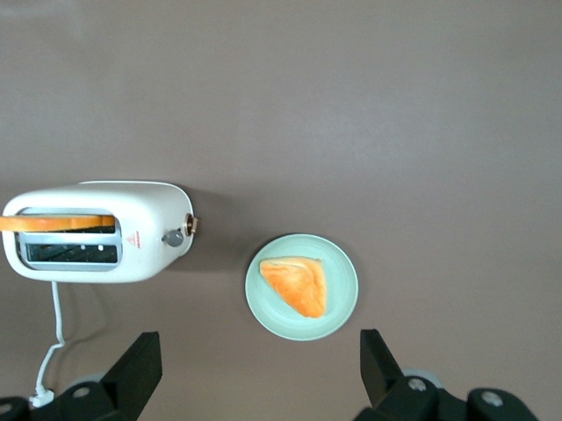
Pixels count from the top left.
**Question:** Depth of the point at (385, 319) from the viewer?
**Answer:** The depth of the point at (385, 319) is 24.8 inches.

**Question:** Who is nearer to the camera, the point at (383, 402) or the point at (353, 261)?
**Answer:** Comparing how far the point at (383, 402) and the point at (353, 261) are from the camera, the nearer is the point at (383, 402).

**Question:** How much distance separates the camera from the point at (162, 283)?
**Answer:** The point at (162, 283) sits 25.0 inches from the camera.

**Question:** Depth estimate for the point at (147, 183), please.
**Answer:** The camera is separated from the point at (147, 183) by 22.6 inches.

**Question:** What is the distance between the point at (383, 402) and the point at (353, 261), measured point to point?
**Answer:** The real-world distance between the point at (383, 402) and the point at (353, 261) is approximately 21.2 inches.

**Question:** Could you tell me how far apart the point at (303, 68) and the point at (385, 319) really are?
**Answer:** A string stretched from the point at (303, 68) to the point at (385, 319) would measure 18.7 inches.

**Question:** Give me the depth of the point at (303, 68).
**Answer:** The depth at the point at (303, 68) is 22.4 inches.

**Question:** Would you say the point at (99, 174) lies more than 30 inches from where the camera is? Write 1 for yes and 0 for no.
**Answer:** 0

